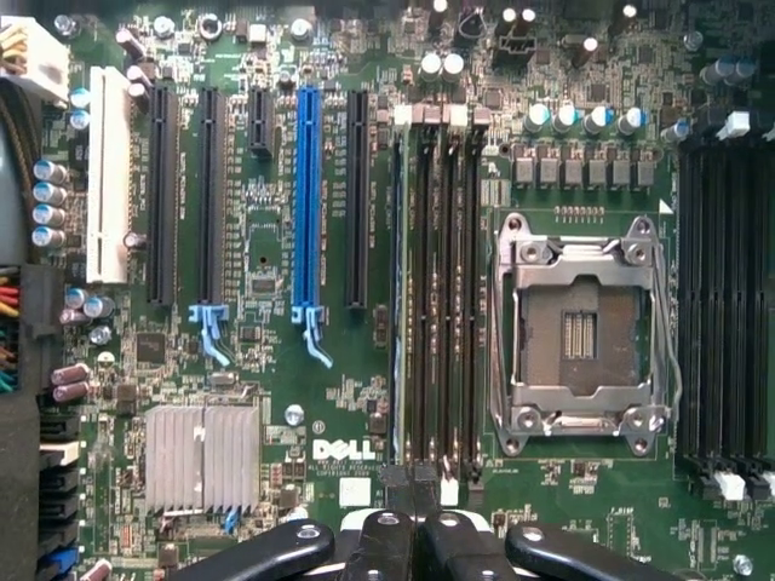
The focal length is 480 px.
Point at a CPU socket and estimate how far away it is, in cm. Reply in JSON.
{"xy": [581, 328], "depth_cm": 20.3}
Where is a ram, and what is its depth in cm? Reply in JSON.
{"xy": [397, 291], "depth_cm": 20.2}
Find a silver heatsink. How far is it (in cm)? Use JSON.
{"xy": [201, 458], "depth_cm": 19.4}
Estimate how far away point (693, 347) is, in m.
0.204
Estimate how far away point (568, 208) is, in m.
0.205
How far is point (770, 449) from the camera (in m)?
0.203
